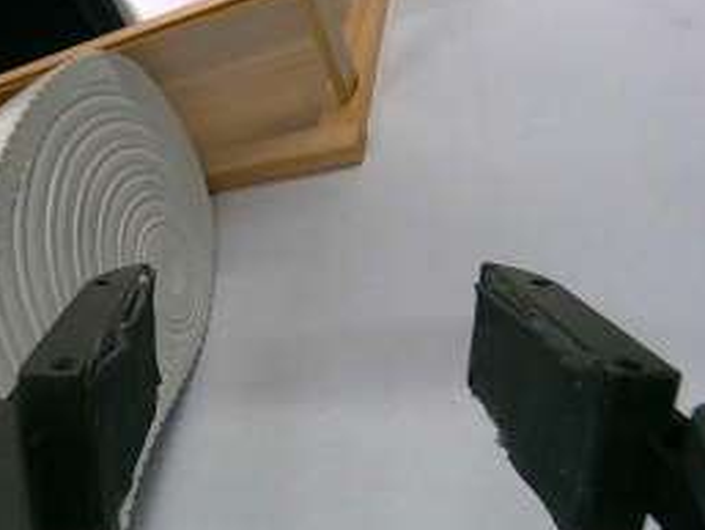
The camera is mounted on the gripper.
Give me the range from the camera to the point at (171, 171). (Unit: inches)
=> 8.8
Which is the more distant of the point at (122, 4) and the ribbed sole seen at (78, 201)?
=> point at (122, 4)
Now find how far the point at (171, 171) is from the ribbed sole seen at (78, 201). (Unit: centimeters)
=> 6.2
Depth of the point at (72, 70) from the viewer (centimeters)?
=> 17.8
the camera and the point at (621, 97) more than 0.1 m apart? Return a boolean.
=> true
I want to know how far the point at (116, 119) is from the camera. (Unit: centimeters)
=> 19.5
